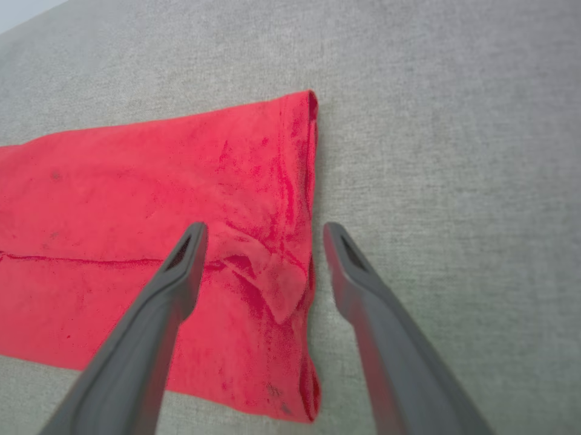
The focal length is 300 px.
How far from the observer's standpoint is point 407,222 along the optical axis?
0.446ft

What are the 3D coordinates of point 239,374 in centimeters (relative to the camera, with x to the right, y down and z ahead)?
(-2.2, 6.9, 12.9)

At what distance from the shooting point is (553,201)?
0.127m

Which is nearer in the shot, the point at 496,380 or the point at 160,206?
the point at 496,380

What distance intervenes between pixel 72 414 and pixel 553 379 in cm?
14.9

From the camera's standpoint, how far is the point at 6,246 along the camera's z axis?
0.179 metres

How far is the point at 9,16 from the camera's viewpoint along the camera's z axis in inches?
21.41

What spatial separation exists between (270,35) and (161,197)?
0.425 feet

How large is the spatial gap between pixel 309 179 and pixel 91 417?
118mm

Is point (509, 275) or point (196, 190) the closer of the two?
point (509, 275)

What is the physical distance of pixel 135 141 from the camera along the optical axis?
17.5cm

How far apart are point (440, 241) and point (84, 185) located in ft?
0.664

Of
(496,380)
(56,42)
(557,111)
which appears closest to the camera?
(496,380)

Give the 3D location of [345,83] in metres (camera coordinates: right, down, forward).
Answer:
(0.030, -0.074, 0.165)

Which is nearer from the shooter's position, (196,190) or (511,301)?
(511,301)

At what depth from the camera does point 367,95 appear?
16.0cm

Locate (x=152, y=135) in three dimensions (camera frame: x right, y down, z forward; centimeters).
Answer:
(-8.5, -5.1, 17.3)

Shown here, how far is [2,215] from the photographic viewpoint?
188 millimetres

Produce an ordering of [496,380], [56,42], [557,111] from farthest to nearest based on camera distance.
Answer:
1. [56,42]
2. [557,111]
3. [496,380]

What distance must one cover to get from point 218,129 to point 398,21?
122 mm

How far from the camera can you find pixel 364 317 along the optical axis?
3.01 inches

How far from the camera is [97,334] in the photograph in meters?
0.153
